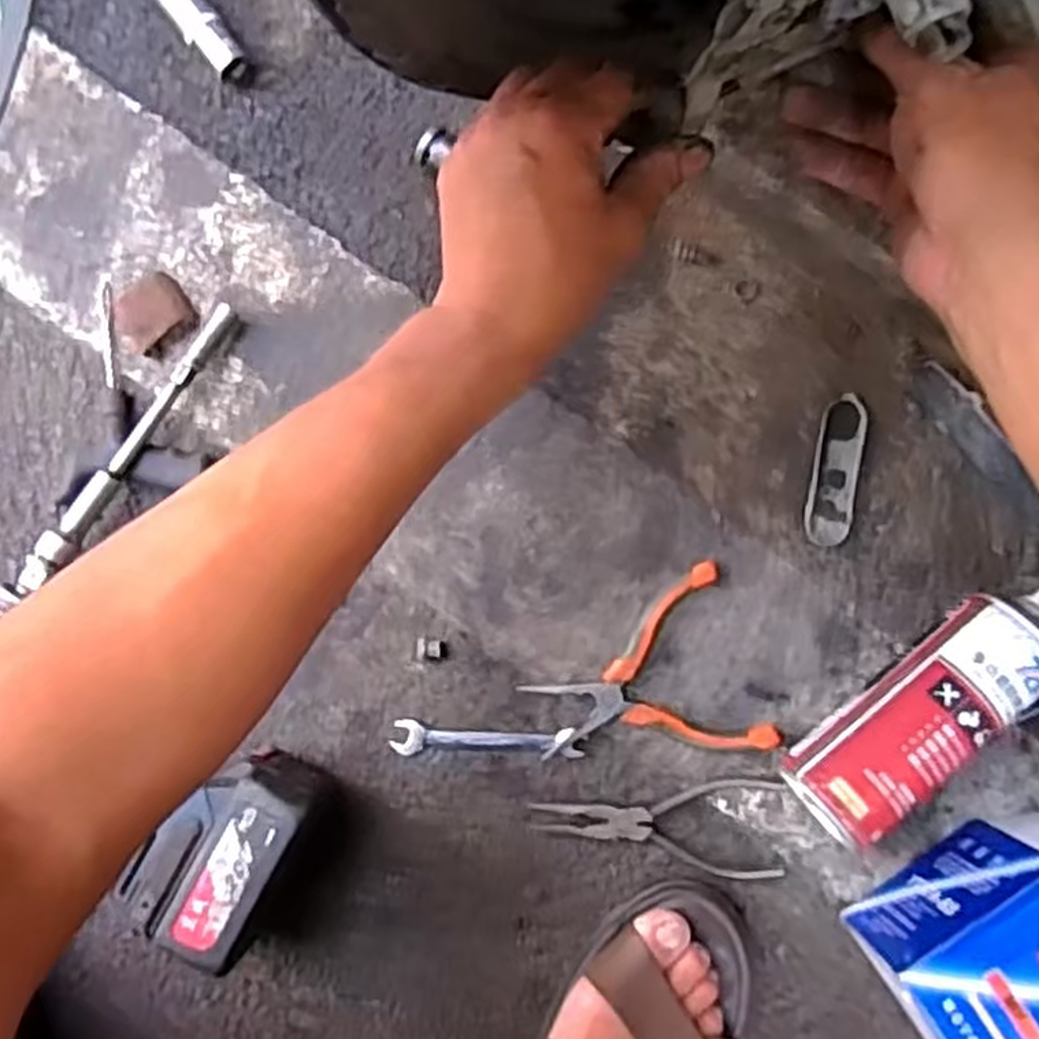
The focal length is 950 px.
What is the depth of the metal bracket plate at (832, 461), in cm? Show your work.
Edges: (850, 392), (824, 549)
True size parallel to the image plane: about 10.0 cm
Size in pixels = sqrt((850 - 824)^2 + (549 - 392)^2) = 159 px
Distance = focal length * true size / size in pixels = 950 * 10.0 / 159 = 59.7 cm
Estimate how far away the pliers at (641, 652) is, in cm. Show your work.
Edges: (520, 689), (784, 744)
True size parallel to the image plane: about 16.6 cm
Size in pixels = sqrt((784 - 520)^2 + (744 - 689)^2) = 270 px
Distance = focal length * true size / size in pixels = 950 * 16.6 / 270 = 58.4 cm
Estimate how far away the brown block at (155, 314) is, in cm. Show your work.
Edges: (118, 341), (185, 291)
True size parallel to the image plane: about 5.3 cm
Size in pixels = sqrt((185 - 118)^2 + (341 - 291)^2) = 84 px
Distance = focal length * true size / size in pixels = 950 * 5.3 / 84 = 59.9 cm
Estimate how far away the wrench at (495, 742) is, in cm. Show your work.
Edges: (387, 738), (577, 738)
True size parallel to the image plane: about 11.9 cm
Size in pixels = 577 - 387 = 190 px
Distance = focal length * true size / size in pixels = 950 * 11.9 / 190 = 59.5 cm
